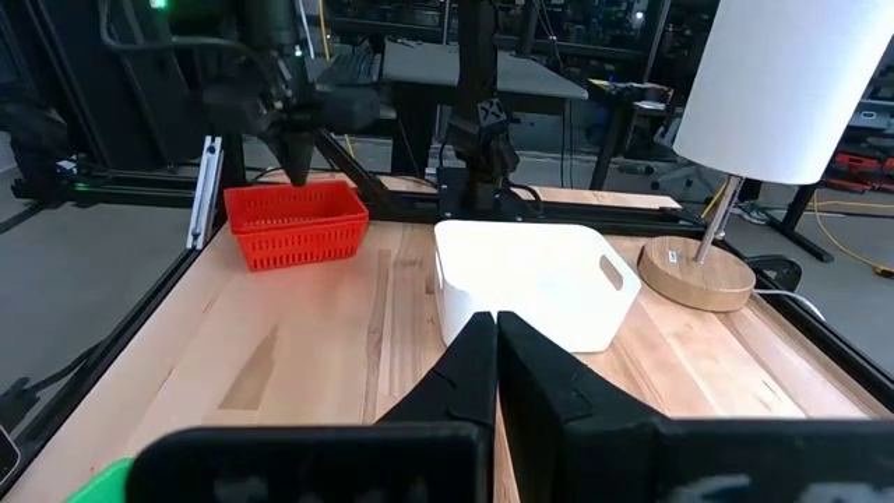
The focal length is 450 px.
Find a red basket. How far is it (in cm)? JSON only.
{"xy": [321, 221], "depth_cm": 51.9}
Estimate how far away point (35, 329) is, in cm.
154.6
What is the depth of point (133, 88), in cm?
251.7
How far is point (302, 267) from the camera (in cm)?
54.9
